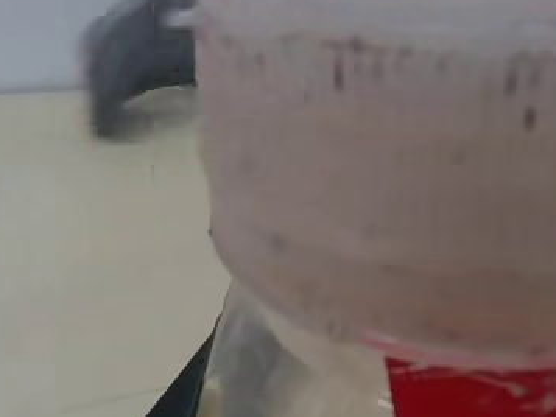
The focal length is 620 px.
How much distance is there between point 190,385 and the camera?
0.268ft

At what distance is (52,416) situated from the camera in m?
0.23

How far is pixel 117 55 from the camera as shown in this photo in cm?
42.4

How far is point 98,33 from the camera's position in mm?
417
